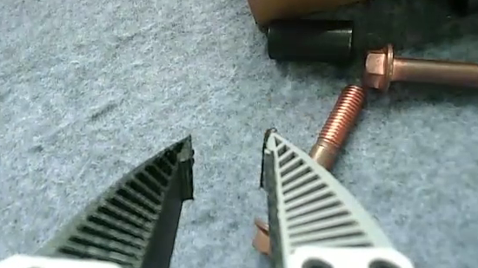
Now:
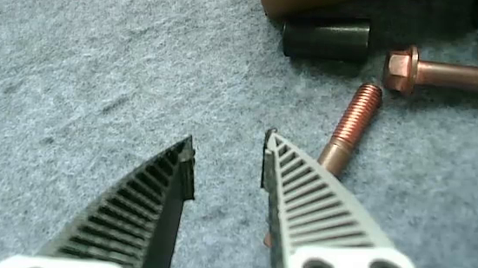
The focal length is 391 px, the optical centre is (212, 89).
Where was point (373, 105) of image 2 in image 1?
[358, 105]
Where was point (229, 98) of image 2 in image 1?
[217, 102]
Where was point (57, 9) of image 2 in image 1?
[44, 17]
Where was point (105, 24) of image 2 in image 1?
[92, 31]
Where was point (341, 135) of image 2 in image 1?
[326, 136]
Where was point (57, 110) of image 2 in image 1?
[46, 118]
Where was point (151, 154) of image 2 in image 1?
[142, 159]
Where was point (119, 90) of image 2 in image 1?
[107, 96]
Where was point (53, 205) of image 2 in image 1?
[43, 213]
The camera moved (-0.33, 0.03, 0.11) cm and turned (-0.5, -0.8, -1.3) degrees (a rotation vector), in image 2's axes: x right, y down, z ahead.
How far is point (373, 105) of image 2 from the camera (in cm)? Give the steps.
Same point in image 1: (358, 105)
Lens distortion: small
Corrected for the turn = (358, 105) rotated by (0.5, 0.8, 1.3) degrees = (364, 105)
Shift in x = 364 - 373 = -9 px, too small to triangulate
Estimated depth ≈ 15.4 cm
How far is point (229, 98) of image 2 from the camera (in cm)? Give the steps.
Same point in image 1: (217, 102)
Lens distortion: small
Corrected for the turn = (217, 102) rotated by (0.5, 0.8, 1.3) degrees = (222, 99)
Shift in x = 222 - 229 = -7 px, too small to triangulate
Estimated depth ≈ 17.8 cm
